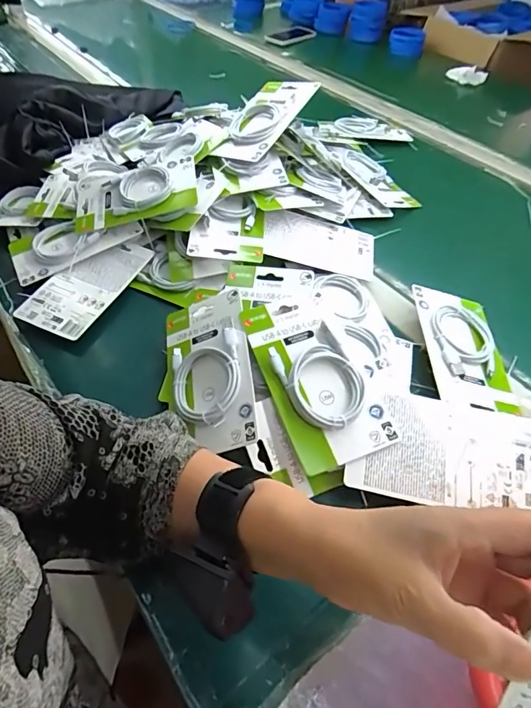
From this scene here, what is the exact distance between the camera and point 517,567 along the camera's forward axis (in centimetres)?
25.0

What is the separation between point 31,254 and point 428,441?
0.554 meters

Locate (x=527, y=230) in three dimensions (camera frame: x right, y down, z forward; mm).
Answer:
(411, -198, 731)

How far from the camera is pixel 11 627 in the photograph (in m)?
0.213

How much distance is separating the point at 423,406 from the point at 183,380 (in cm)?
24.6

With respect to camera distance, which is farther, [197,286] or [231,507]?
[197,286]

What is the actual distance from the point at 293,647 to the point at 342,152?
732 millimetres

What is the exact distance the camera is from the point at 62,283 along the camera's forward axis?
582mm

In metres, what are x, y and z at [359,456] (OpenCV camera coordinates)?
(0.086, 0.093, 0.437)

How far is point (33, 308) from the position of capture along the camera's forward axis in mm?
548

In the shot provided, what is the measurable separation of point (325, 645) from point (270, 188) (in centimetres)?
52.3

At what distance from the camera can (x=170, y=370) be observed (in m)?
0.495

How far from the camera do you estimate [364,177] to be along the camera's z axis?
75.1 cm

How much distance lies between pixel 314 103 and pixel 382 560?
1.027 meters

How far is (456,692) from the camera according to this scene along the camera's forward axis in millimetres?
359

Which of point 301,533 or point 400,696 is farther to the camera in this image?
point 400,696

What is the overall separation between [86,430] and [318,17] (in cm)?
156.6

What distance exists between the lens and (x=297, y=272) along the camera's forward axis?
520 millimetres

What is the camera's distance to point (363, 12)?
1.297 metres

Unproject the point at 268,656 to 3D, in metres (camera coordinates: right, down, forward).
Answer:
(0.000, 0.229, 0.362)

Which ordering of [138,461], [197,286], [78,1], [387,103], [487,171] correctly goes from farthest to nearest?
1. [78,1]
2. [387,103]
3. [487,171]
4. [197,286]
5. [138,461]

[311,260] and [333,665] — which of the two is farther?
[311,260]

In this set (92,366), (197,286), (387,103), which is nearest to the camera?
(92,366)
